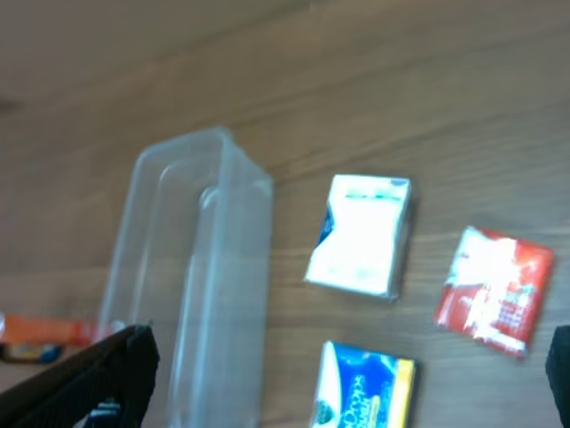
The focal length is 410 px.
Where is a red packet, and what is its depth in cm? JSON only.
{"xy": [495, 283], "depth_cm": 33.1}
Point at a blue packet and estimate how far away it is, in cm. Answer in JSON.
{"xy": [366, 381], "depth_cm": 34.2}
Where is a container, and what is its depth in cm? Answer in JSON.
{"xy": [188, 280], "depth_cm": 50.3}
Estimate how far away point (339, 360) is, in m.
0.355
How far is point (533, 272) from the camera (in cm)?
32.3
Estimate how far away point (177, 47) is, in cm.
70.7
